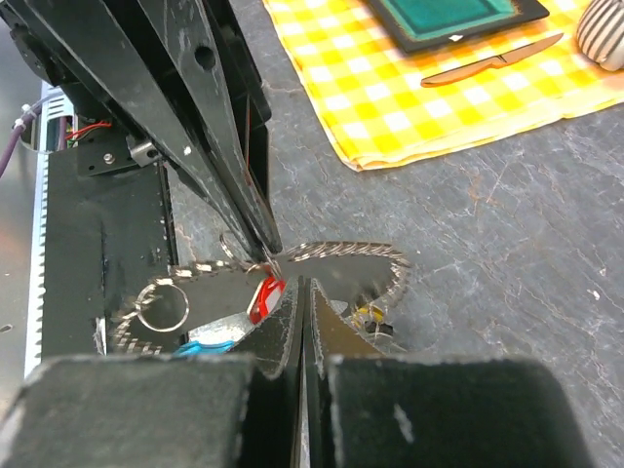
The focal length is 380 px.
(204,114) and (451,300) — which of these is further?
(451,300)

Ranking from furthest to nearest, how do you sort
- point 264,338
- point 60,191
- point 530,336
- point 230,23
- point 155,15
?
point 60,191
point 530,336
point 230,23
point 155,15
point 264,338

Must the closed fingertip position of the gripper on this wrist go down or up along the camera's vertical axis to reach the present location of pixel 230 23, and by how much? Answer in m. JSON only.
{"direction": "up", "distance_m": 0.116}

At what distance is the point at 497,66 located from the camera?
46.2cm

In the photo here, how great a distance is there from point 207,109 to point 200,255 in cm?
23.2

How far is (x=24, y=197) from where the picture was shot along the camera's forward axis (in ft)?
1.296

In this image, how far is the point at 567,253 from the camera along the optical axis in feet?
1.145

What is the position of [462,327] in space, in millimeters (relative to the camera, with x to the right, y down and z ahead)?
(129, 78, 320)

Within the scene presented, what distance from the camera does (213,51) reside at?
0.142 m

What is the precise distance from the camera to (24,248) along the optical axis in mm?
367

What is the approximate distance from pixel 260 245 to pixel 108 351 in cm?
22.8

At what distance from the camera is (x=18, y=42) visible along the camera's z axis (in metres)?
0.331

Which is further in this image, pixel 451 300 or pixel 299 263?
pixel 451 300

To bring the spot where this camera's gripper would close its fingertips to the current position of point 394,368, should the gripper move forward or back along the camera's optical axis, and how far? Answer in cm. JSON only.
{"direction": "back", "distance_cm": 11.5}

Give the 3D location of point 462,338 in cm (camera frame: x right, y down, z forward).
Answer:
(12.7, 8.6, 31.6)

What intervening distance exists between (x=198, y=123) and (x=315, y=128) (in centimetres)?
29.1

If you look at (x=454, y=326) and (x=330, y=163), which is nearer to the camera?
(x=454, y=326)

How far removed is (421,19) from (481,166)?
237 mm

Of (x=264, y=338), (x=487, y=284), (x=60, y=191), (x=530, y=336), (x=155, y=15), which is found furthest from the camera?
(x=60, y=191)

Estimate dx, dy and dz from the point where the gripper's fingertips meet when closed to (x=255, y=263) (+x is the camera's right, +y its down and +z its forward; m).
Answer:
(-0.022, -0.008, 0.019)

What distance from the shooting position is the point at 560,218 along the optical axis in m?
0.366

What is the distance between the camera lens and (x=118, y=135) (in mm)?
421

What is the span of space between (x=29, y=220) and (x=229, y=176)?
1.113 feet

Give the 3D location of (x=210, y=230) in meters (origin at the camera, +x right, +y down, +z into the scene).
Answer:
(-0.097, -0.004, 0.371)

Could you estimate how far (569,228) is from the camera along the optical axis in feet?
1.184

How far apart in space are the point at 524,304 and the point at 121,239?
37.4cm

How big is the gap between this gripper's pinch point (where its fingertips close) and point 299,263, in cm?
3.0
